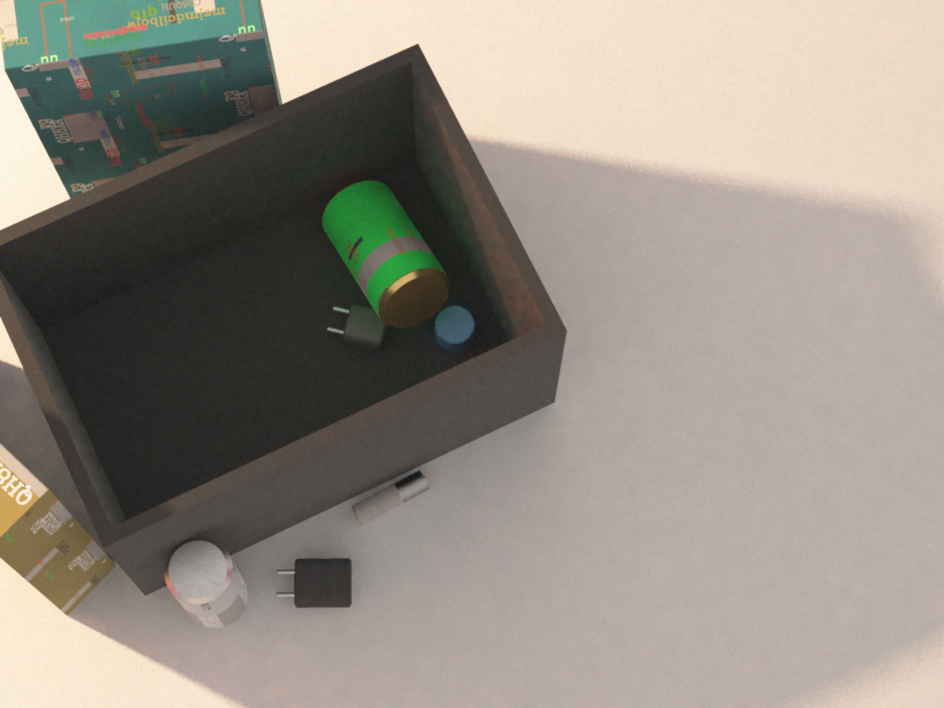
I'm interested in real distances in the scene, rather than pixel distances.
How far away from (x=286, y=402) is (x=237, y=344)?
0.219ft

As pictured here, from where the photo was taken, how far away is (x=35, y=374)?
1.627 meters

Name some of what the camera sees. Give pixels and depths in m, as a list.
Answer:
- cylinder [455, 328]: 1.837 m
- charger [320, 583]: 1.785 m

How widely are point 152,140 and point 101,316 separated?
16.8 cm

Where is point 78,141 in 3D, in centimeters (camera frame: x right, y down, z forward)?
(-32.2, -17.4, 177.5)

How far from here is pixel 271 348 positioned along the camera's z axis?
1859 millimetres

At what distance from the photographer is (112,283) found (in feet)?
6.035

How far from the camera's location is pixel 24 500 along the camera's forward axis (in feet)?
4.965

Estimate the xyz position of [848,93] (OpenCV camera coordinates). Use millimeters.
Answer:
(334, -231, 1928)

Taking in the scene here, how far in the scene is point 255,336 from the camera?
1.862 metres

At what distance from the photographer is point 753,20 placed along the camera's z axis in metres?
1.946

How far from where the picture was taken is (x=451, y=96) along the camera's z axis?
192.5 centimetres

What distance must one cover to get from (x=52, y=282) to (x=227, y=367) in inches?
6.77

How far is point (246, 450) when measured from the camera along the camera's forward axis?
1.835 metres

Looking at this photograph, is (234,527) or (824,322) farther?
(824,322)

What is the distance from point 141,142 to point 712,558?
23.12 inches

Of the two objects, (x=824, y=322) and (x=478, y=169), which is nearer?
(x=478, y=169)
